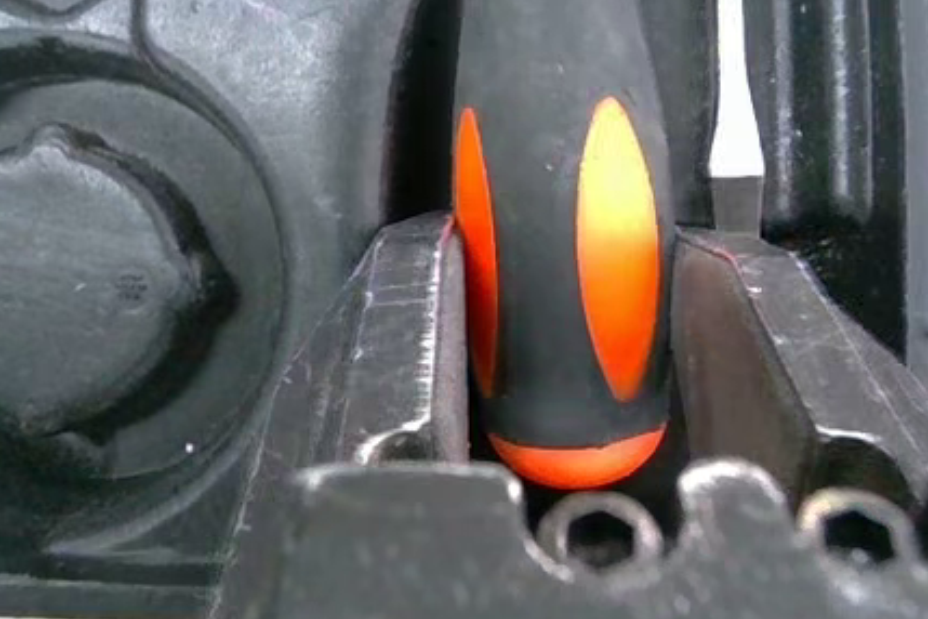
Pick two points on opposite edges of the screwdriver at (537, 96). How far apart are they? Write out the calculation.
Physical span ~ 2.3 cm
Endpoints: (454, 101), (657, 89)
Span in pixels = sqrt((657 - 454)**2 + (101 - 89)**2) = 203 px
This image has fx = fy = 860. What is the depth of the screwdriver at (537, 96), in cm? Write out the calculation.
Distance = focal length * physical span / span in pixels = 860 * 2.3 / 203 = 9.7 cm
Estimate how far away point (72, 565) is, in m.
0.088
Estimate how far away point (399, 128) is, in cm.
10.0
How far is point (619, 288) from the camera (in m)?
0.092
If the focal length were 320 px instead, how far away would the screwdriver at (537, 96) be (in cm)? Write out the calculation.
Distance = focal length * physical span / span in pixels = 320 * 2.3 / 203 = 3.6 cm
